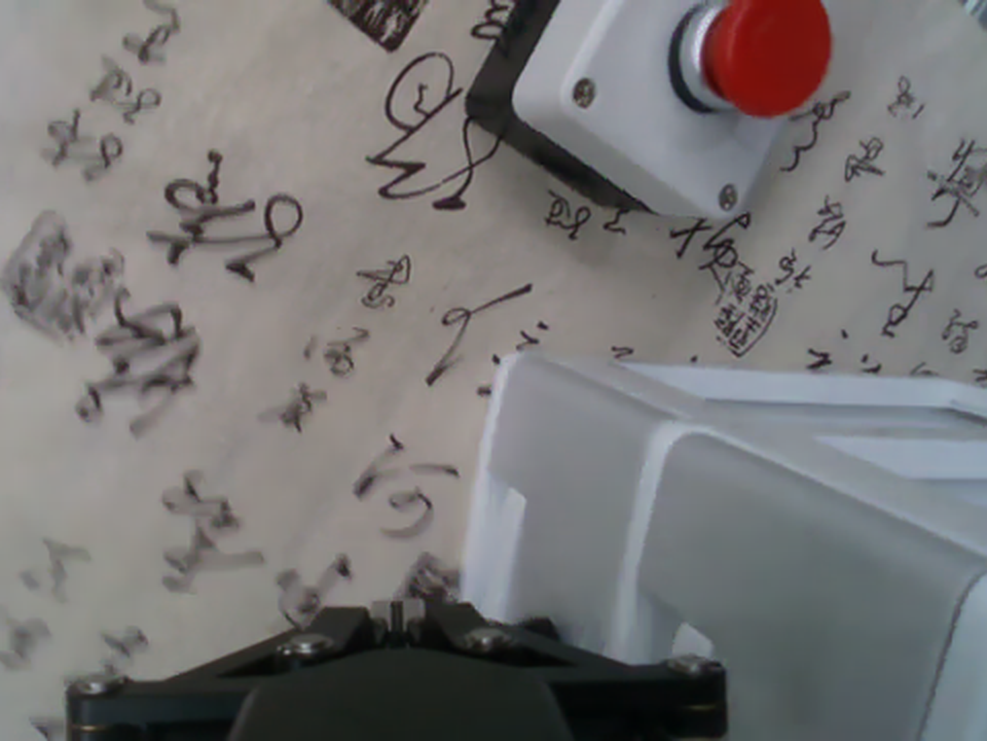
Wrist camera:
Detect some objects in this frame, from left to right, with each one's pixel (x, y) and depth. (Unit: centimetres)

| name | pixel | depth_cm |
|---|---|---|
| white plastic box | [597, 83] | 23.8 |
| red emergency stop button | [765, 58] | 22.3 |

